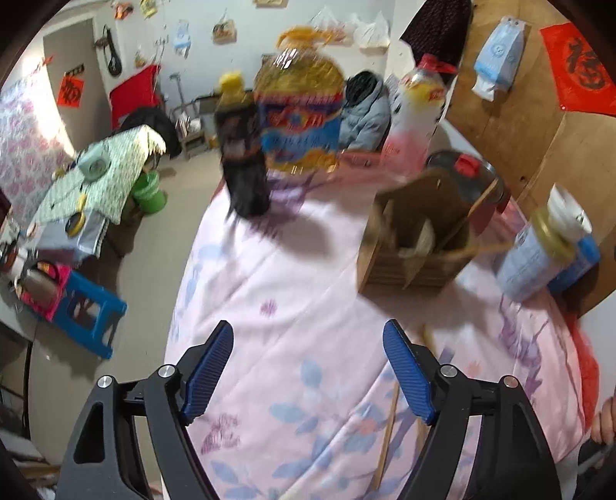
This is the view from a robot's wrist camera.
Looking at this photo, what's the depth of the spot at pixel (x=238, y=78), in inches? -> 9.8 inches.
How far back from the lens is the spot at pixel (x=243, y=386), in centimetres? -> 27.8 centimetres.
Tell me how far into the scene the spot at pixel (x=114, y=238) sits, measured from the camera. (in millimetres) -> 1328 millimetres.
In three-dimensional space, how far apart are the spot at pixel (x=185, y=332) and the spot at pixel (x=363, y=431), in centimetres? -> 28.7 centimetres.
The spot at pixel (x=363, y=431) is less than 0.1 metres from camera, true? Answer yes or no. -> No.
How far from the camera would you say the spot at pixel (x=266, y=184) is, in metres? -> 0.415 metres.
